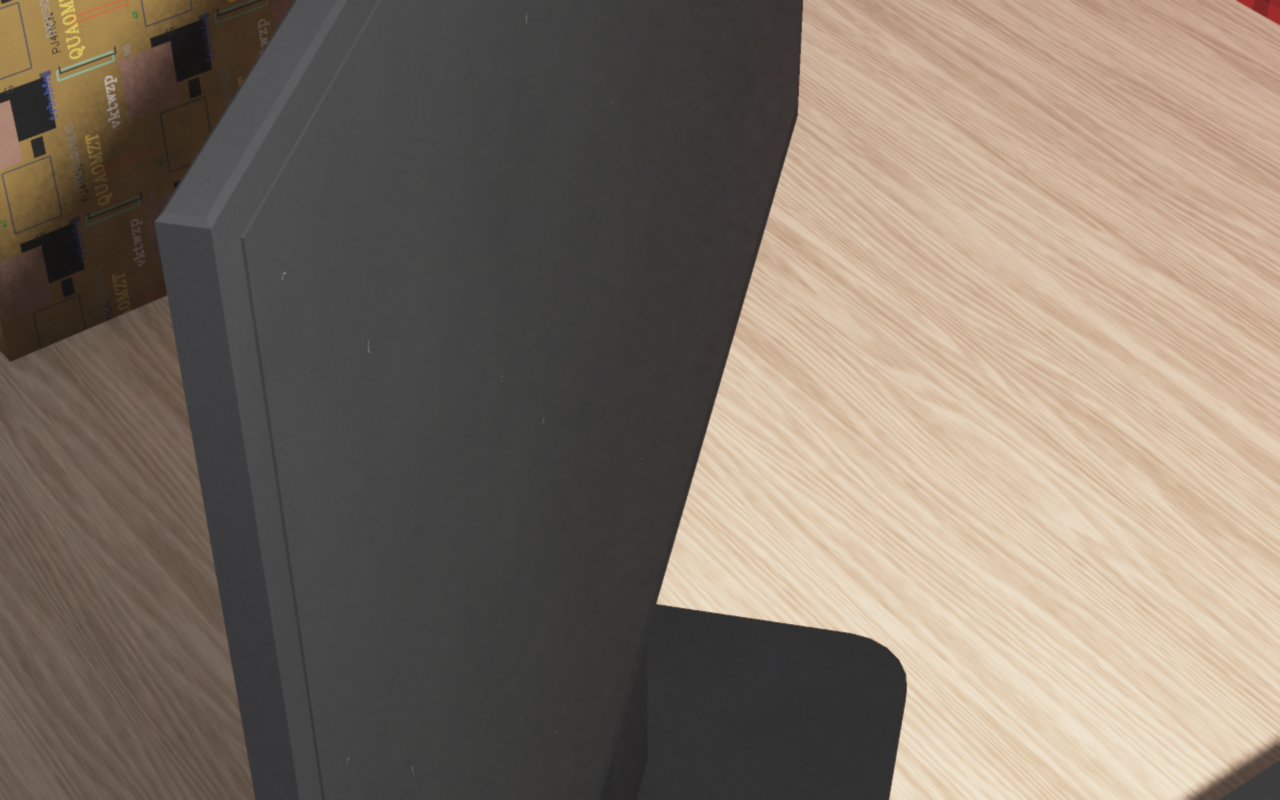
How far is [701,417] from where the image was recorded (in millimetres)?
808

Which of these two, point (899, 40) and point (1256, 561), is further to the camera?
point (899, 40)

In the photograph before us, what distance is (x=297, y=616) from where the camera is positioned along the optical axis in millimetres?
369

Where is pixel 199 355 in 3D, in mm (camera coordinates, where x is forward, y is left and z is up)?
(324, 62, 6)

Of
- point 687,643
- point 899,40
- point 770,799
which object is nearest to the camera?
point 770,799

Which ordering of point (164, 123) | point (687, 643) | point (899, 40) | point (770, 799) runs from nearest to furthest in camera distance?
point (770, 799), point (687, 643), point (164, 123), point (899, 40)

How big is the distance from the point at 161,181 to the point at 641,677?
0.380 meters

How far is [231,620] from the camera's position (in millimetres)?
360

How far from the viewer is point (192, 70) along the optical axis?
3.392 feet

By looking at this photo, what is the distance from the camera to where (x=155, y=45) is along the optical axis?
3.328 ft

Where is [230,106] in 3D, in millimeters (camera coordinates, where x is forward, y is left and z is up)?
(330, 59, 42)

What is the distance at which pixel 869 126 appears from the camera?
3.940 feet

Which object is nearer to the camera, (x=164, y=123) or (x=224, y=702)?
(x=224, y=702)

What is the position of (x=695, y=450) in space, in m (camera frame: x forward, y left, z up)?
(0.804, -0.019, -0.018)

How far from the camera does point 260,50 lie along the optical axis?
1.052 meters

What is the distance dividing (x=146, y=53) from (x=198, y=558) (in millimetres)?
228

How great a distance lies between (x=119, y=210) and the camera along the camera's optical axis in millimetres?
1050

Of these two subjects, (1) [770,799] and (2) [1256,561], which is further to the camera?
(2) [1256,561]

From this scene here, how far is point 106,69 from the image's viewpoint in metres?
1.005

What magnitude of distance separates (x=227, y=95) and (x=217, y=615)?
25.7 centimetres

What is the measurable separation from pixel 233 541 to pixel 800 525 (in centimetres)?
63.9

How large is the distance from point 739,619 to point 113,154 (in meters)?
0.357

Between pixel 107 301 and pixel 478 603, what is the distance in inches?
24.42
